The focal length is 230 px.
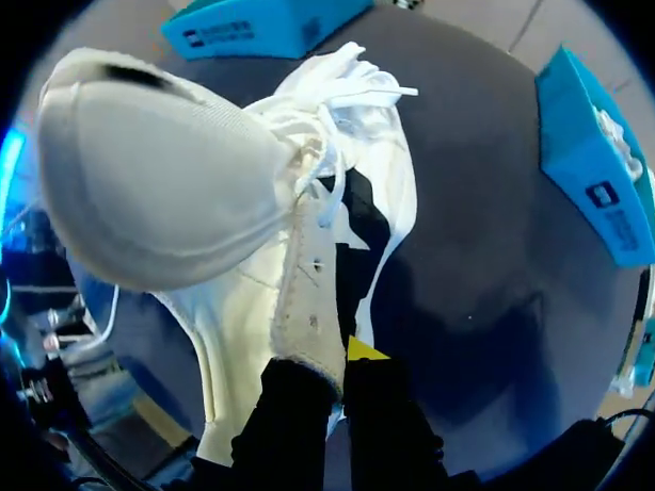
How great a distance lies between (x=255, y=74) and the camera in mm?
277

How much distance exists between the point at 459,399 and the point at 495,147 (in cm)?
33.5

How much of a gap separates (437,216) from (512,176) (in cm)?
14.0

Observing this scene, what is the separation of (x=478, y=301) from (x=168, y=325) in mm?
408

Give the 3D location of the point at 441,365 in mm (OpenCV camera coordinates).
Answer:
(127, 136, 204)

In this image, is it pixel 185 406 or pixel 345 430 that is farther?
pixel 185 406

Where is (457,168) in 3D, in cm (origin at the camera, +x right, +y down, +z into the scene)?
(15.2, -9.3, 22.4)

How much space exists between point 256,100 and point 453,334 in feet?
1.32

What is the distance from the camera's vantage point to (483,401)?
0.19 meters

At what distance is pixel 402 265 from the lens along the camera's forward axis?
22.1 centimetres

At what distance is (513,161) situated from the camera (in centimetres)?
21.4

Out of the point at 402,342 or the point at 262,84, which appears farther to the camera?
the point at 262,84

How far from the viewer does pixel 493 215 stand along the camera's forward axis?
21.3 centimetres

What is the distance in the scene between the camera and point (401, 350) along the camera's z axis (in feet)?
0.69

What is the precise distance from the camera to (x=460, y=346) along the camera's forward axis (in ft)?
0.67

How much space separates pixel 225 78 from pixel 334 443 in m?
0.59

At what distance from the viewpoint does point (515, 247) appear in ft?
0.67

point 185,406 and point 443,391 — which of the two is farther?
point 185,406

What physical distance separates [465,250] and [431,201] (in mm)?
67

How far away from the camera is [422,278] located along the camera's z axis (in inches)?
8.55

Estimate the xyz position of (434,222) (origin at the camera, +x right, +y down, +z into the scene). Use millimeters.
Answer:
(115, -26, 221)
